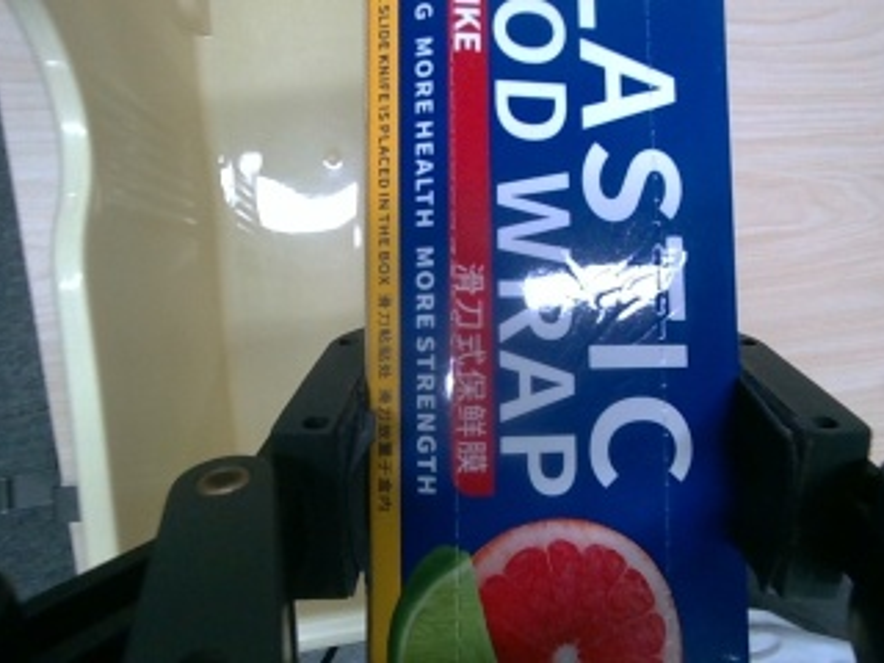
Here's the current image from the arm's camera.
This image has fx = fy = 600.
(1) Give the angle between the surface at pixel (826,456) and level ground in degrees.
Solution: 11
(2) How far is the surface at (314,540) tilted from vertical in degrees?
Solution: 76
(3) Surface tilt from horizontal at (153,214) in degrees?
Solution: 88
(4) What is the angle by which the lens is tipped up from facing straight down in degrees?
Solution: 8
